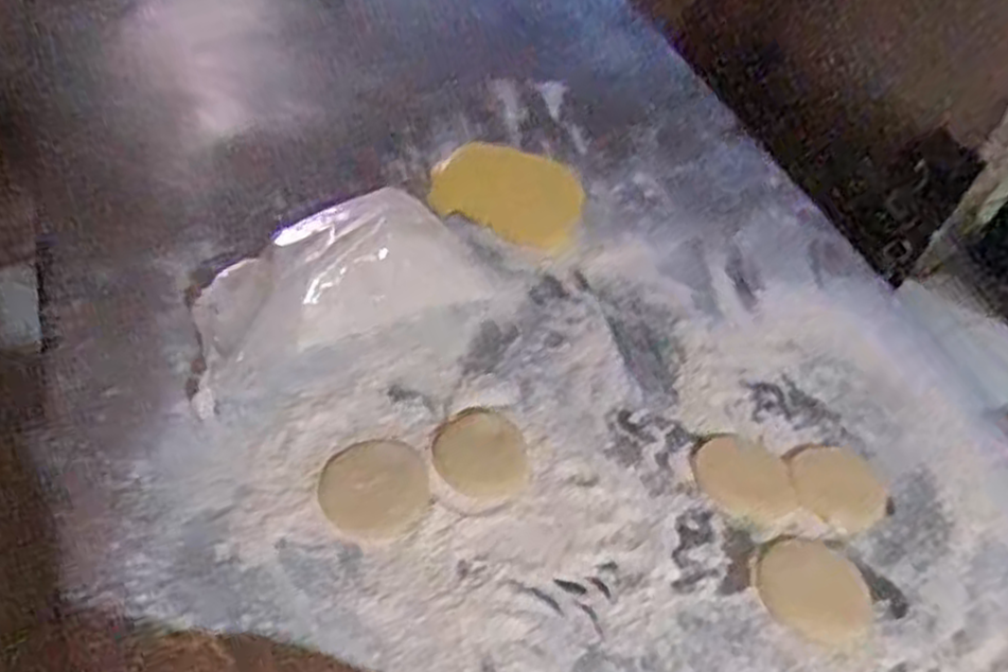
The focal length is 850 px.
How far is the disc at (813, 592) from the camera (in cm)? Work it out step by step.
Edge pixels: (757, 592), (870, 593)
True size ≈ 6.9 cm
Apparent size = √((870 - 757)² + (593 - 592)²) = 113 px
Distance = focal length · true size / apparent size = 850 · 6.9 / 113 = 51.9 cm
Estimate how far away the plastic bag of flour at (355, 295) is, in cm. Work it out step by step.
Edge pixels: (192, 398), (486, 270)
True size ≈ 23.0 cm
Apparent size = √((486 - 192)² + (398 - 270)²) = 321 px
Distance = focal length · true size / apparent size = 850 · 23.0 / 321 = 60.9 cm
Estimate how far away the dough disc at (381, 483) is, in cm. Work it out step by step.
Edge pixels: (316, 491), (431, 491)
True size ≈ 7.4 cm
Apparent size = 431 - 316 = 115 px
Distance = focal length · true size / apparent size = 850 · 7.4 / 115 = 54.7 cm
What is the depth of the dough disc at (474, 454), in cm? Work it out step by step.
Edge pixels: (431, 453), (527, 453)
True size ≈ 6.2 cm
Apparent size = 527 - 431 = 96 px
Distance = focal length · true size / apparent size = 850 · 6.2 / 96 = 54.9 cm
